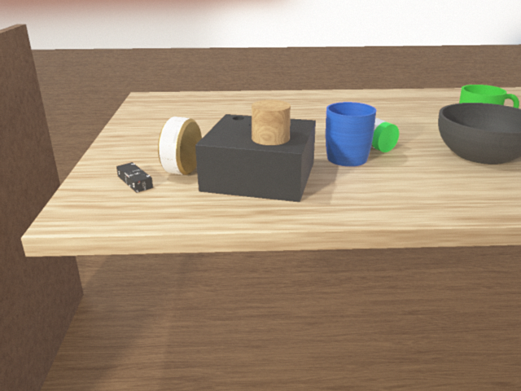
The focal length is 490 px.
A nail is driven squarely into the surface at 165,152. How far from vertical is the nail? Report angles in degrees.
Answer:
83
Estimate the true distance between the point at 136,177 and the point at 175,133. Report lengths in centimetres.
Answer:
8.3
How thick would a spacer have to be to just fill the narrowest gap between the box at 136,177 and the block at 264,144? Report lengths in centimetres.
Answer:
6.7
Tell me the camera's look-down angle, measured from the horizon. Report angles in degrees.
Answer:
27
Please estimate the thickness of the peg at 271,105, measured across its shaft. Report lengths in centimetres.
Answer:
5.3
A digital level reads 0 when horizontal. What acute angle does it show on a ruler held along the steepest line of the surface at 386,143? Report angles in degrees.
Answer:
90
